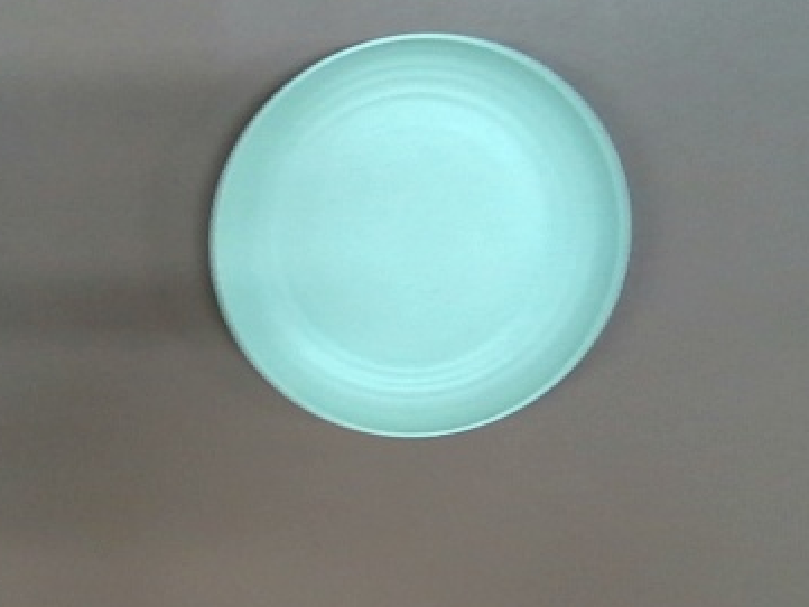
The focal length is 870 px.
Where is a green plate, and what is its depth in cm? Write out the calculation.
Position in the image: (420, 225)
Opposite edges: (211, 235), (628, 235)
Size in pixels = 628 - 211 = 417 px
Real size ~ 22.5 cm
Distance = focal length * real size / size in pixels = 870 * 22.5 / 417 = 46.9 cm
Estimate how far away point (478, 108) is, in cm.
45.6
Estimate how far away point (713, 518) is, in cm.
54.6
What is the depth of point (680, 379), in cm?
51.3
